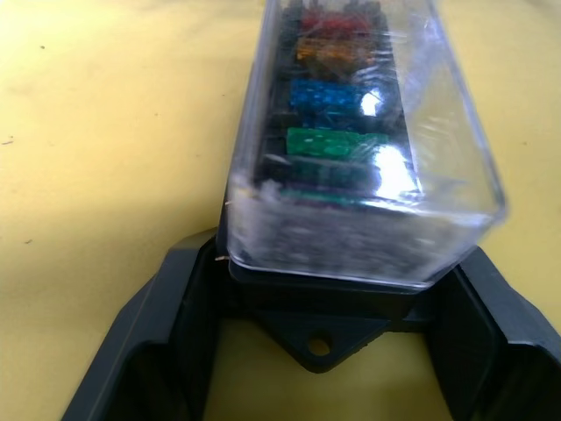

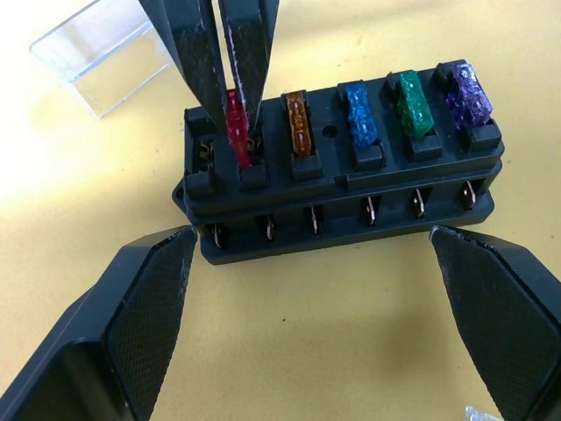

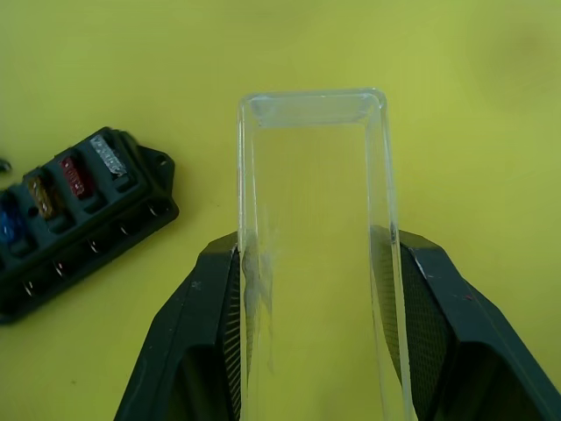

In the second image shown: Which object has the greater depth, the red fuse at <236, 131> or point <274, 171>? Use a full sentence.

Of the red fuse at <236, 131> and point <274, 171>, the more distant from the viewpoint is point <274, 171>.

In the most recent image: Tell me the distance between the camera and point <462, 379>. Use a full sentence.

Point <462, 379> has a depth from the camera of 2.4 inches.

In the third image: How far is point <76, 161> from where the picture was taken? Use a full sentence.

Relative to the camera, point <76, 161> sits at a depth of 5.5 inches.

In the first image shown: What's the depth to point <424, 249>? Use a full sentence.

From where the picture was taken, point <424, 249> is about 2.4 inches away.

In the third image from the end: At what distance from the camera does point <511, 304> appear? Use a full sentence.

The depth at point <511, 304> is 2.5 inches.

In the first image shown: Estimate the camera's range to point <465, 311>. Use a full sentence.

Judging by eye, point <465, 311> is 2.7 inches from the camera.

